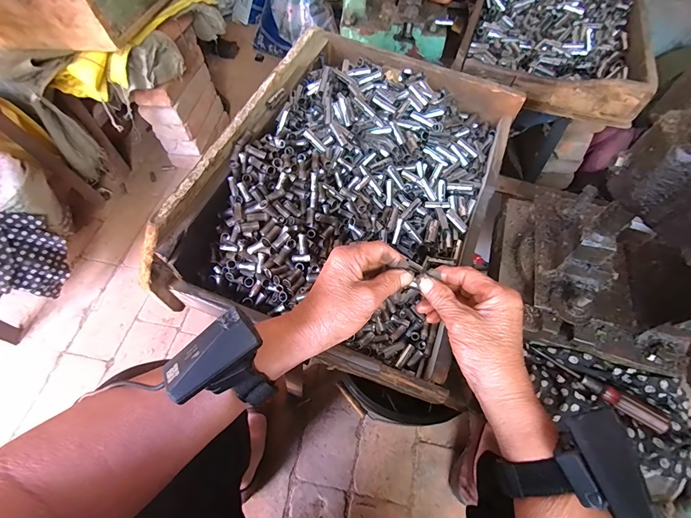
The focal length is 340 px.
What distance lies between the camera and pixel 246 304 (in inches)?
16.06

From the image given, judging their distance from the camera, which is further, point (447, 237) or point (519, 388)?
point (447, 237)

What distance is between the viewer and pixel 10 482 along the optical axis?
0.210 m

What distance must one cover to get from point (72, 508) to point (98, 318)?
768mm

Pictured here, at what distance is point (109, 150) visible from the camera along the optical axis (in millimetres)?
1004

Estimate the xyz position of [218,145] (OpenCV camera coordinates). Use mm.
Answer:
(-156, -139, 414)

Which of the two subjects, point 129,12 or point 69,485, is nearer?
point 69,485

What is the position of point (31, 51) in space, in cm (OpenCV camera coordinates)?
(-66.3, -43.8, 71.4)

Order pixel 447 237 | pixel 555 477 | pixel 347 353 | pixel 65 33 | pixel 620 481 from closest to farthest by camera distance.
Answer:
pixel 620 481
pixel 555 477
pixel 347 353
pixel 447 237
pixel 65 33

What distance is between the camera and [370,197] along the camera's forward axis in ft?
1.575

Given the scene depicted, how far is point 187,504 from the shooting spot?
0.360m

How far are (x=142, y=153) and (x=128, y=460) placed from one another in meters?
1.101

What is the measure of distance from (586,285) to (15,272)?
1.032 metres

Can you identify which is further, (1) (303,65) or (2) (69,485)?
(1) (303,65)

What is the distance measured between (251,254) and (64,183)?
32.08 inches

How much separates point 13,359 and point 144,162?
644mm

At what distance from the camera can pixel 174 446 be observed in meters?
0.249

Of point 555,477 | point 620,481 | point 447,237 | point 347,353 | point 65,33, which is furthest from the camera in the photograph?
point 65,33

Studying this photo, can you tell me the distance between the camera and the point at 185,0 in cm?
84.1

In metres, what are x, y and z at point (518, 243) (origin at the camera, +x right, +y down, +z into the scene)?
(0.241, -0.021, 0.470)

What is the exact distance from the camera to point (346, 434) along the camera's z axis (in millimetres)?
728

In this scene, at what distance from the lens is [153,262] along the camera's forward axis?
0.368 m

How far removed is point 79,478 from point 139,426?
4.1 centimetres
